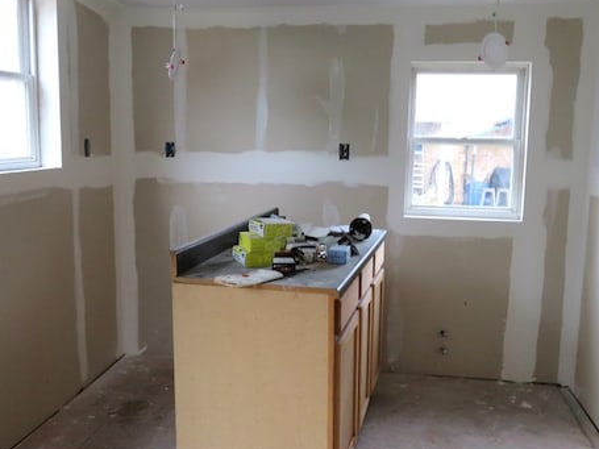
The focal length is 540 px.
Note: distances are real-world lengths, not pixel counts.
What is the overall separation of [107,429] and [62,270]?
0.91m

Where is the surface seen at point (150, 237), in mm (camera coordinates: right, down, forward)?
(-1034, 91, 3810)

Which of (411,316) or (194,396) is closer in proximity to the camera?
(194,396)

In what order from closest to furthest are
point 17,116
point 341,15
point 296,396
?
point 296,396
point 17,116
point 341,15

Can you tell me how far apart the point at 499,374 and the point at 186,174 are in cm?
249

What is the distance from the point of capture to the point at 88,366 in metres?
3.46

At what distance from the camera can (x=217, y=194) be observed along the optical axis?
371 centimetres

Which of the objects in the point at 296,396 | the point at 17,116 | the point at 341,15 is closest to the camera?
the point at 296,396

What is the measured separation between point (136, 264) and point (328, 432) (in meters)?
2.24

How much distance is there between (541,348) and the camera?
349 cm

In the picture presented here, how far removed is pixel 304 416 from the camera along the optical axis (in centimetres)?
208

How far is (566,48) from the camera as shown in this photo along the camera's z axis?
3.20 m

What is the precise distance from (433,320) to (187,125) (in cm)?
210

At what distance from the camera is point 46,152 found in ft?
9.99

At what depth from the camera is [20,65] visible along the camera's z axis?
2.89m

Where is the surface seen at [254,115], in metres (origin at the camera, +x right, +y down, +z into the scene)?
(-0.30, -0.73, 3.60)

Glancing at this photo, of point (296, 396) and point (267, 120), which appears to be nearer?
point (296, 396)

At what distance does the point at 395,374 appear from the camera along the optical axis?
364 cm

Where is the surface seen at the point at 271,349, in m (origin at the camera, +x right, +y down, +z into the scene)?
(-0.10, 0.47, 2.06)

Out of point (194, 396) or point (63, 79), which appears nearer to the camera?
point (194, 396)

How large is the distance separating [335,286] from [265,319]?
0.96 feet

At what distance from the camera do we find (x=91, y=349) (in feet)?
11.4

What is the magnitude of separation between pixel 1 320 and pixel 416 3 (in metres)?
2.86
